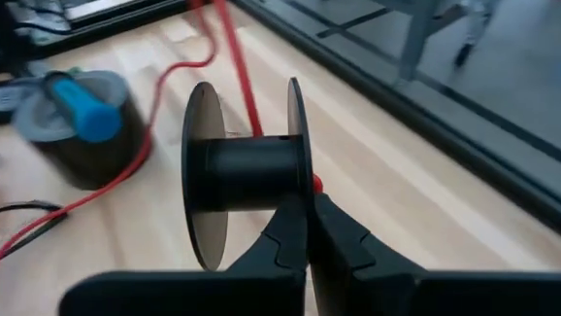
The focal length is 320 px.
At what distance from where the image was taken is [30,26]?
48.5 cm

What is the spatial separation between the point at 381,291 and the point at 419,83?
6.028 ft

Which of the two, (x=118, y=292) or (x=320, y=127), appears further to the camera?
(x=320, y=127)

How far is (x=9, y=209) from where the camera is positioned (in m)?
0.31

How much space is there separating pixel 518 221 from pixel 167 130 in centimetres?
35.8

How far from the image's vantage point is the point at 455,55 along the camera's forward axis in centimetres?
181.6

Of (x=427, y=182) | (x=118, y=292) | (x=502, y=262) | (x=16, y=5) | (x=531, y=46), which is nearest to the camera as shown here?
(x=118, y=292)

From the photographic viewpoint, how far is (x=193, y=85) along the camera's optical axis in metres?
0.43

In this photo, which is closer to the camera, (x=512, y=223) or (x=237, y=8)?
(x=512, y=223)

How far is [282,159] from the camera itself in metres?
0.12

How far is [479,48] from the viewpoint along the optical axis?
1858 millimetres

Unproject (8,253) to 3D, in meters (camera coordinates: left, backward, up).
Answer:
(0.243, -0.272, -0.085)

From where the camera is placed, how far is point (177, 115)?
0.39m

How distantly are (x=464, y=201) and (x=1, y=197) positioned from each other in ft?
1.49

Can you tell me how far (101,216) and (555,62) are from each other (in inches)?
88.86

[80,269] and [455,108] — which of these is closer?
[80,269]

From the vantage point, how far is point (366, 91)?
37.9cm

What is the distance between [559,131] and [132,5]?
1.72 metres

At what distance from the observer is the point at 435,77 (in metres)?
1.70

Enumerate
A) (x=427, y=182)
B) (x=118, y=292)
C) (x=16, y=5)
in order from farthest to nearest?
1. (x=16, y=5)
2. (x=427, y=182)
3. (x=118, y=292)

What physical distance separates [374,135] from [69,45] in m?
0.51

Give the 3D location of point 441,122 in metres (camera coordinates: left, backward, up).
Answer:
(-0.164, -0.324, 0.037)

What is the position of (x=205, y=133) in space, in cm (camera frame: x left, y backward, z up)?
(3.0, -12.3, 1.0)
